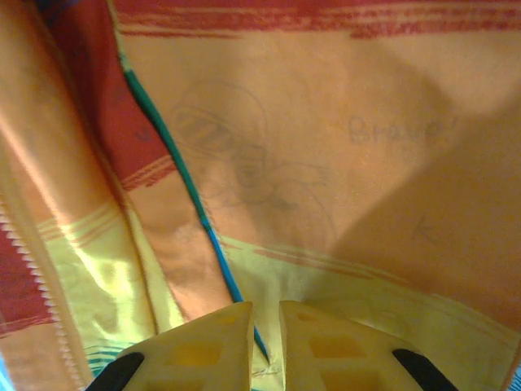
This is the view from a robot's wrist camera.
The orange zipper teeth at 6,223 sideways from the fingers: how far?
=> 9.0 centimetres left
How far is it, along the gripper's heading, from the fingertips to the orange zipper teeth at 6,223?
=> roughly 2.6 centimetres
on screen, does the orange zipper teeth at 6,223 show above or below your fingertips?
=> above
